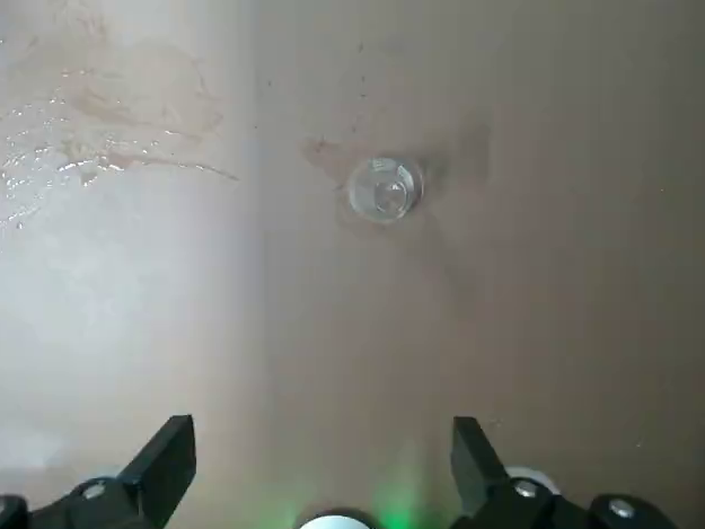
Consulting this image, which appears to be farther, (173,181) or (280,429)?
(280,429)

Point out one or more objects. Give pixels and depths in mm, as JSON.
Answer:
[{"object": "flask", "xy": [384, 190], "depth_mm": 573}]

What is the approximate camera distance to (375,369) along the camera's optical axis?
62.6cm

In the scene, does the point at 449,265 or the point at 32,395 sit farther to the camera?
the point at 32,395

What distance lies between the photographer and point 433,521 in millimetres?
679

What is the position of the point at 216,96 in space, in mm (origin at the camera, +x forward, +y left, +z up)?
(551, 173, 213)

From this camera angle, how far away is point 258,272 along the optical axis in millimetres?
598

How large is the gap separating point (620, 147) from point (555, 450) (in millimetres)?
443

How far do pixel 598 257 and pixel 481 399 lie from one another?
0.257 metres

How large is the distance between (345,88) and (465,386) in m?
0.441

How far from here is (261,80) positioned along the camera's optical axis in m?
0.547

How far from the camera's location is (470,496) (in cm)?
12.1

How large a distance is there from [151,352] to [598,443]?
674mm

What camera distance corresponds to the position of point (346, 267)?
0.596 m

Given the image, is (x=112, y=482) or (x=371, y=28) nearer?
(x=112, y=482)

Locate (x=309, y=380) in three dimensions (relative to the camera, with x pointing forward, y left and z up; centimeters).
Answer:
(63.1, 6.2, -16.8)

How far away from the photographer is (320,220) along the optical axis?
0.583 meters

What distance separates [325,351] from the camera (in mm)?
621
